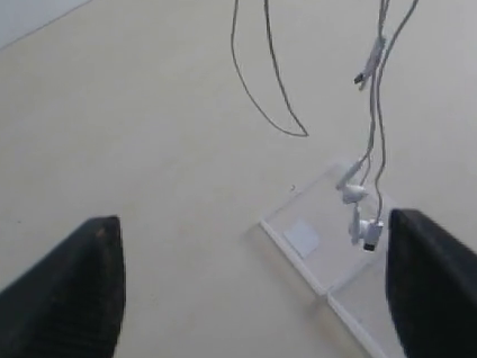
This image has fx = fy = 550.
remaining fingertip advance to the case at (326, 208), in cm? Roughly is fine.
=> 38 centimetres
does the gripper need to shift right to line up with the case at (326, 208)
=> Yes
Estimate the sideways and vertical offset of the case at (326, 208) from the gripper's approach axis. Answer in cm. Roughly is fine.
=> Right: 8 centimetres, down: 22 centimetres
